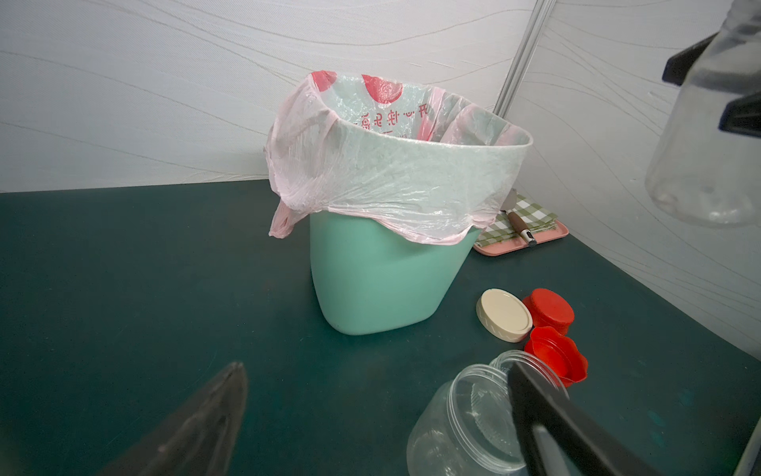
Distance and direction, both horizontal and vertical, from the gripper's aim to the jar seen at (463, 437), in inches? Use signs: + is left and down. -> -2.4, 4.7
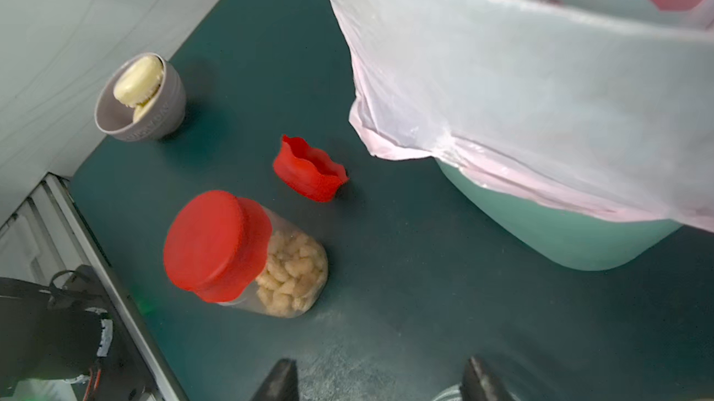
Distance and direction, both horizontal and vertical, from the gripper's aim to the bag seen at (616, 119), in inches? Use signs: + is left and down. -> -2.2, -2.3
